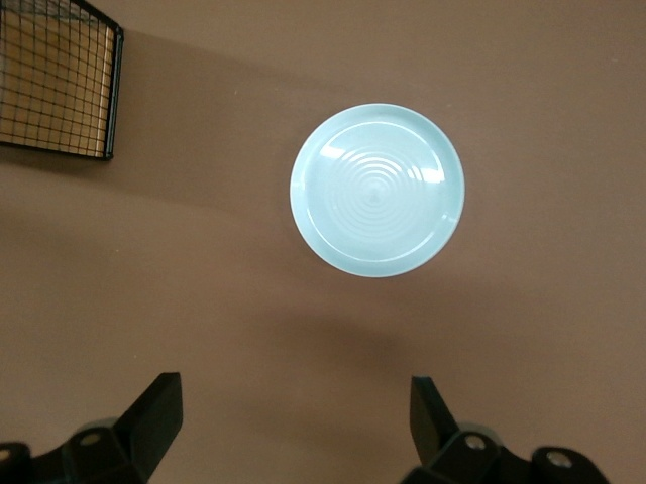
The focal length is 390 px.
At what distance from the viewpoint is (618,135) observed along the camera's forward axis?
39.4 cm

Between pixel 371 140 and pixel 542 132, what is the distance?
17.7 cm

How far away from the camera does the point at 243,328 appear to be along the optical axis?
47.8cm

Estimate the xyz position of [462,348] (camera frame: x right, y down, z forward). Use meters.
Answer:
(0.156, 0.119, 0.442)

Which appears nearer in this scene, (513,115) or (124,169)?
(513,115)

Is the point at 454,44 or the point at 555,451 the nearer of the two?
the point at 555,451

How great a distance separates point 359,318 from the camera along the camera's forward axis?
0.46 metres

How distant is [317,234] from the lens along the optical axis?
0.44 meters

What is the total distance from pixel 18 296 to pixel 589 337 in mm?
707

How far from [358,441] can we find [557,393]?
0.768ft

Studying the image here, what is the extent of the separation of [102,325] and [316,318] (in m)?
0.28

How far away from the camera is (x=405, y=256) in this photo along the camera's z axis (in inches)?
16.97

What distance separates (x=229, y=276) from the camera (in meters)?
0.47

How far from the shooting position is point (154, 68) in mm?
457

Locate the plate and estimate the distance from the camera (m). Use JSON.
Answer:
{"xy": [377, 192], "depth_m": 0.430}

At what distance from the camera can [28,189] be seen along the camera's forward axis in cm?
49.8

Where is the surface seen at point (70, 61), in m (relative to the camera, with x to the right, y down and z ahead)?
(-0.300, -0.215, 0.455)

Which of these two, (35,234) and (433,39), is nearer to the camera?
(433,39)
